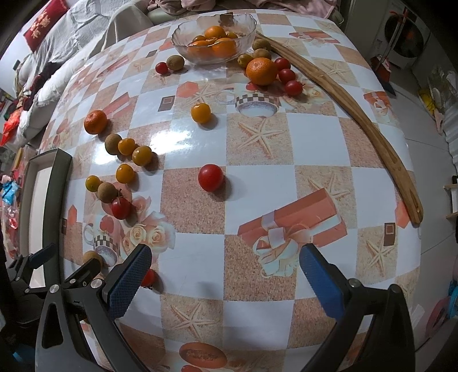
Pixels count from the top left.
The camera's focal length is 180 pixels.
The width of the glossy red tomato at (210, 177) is 0.9 inches.
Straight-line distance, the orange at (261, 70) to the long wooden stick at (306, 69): 2.8 inches.
